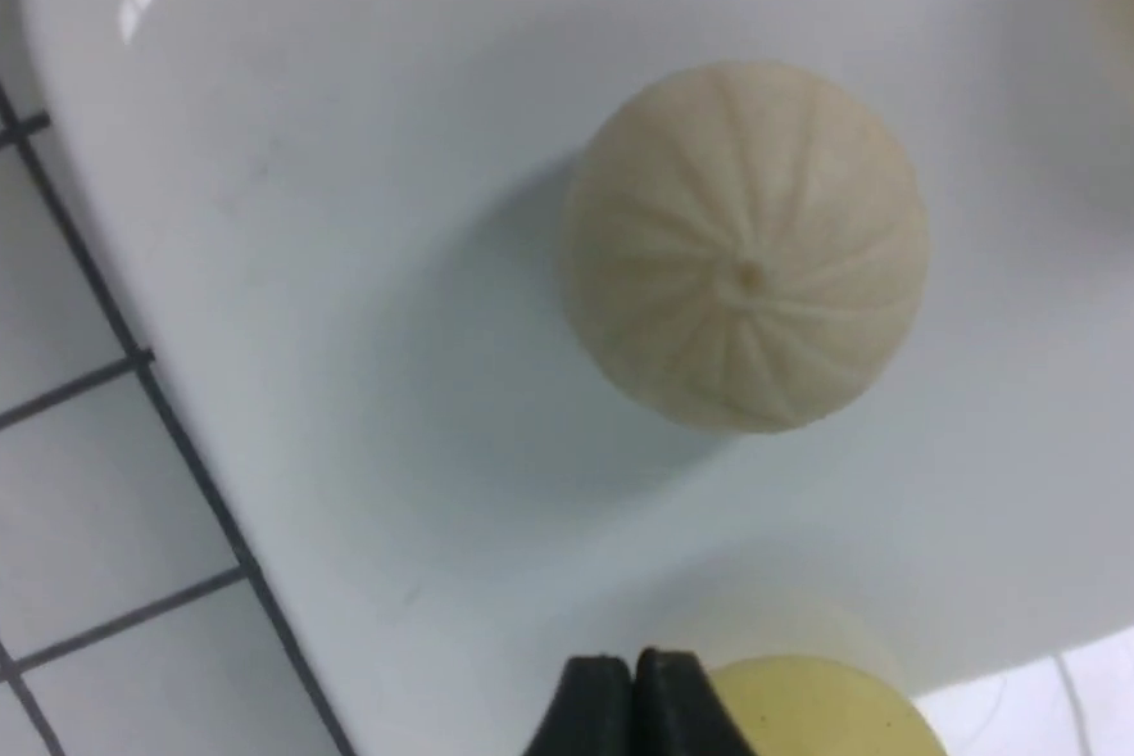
Operator: How wide must the gripper open to fit around the greyish-beige pleated steamed bun near <744, 250>?
A) 5.0 cm
B) 3.0 cm
C) 14.0 cm
D) 8.4 cm
Robot: A)
Operator: Give me the range from the camera to the glossy white rounded-square plate near <334, 347>.
A) 18.4 cm
B) 11.1 cm
C) 6.7 cm
D) 30.5 cm
Robot: A)
Operator: What is the distance between the camera and the pale yellow domed steamed bun near <860, 755>?
A) 8.7 cm
B) 17.3 cm
Robot: B)
Operator: what depth is the greyish-beige pleated steamed bun near <744, 250> at
A) 14.1 cm
B) 9.1 cm
C) 21.8 cm
D) 33.8 cm
Robot: A)
Operator: How far is the pale yellow domed steamed bun near <860, 755> located from the greyish-beige pleated steamed bun near <744, 250>?
A) 8.0 cm
B) 5.6 cm
Robot: A)
